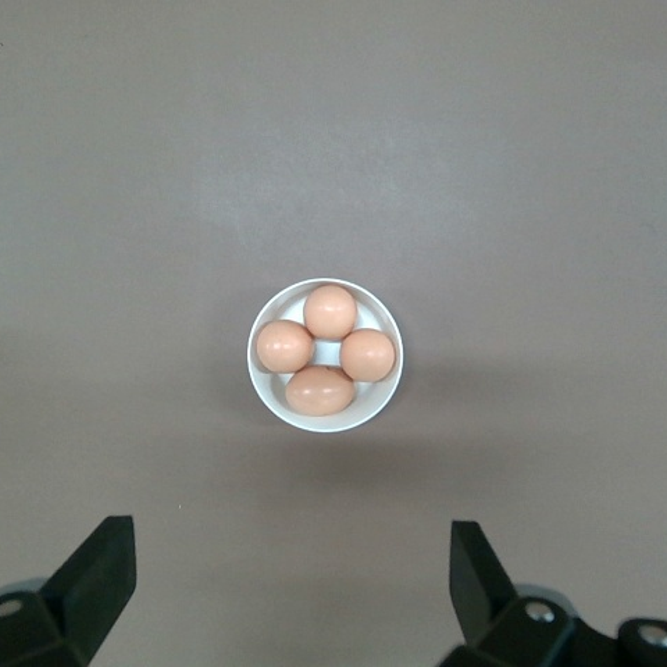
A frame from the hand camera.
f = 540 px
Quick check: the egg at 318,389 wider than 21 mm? yes
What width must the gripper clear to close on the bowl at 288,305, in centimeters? 12.0 cm
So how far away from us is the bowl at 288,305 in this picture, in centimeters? 43.2 cm
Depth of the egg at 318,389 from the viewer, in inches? 16.5 in
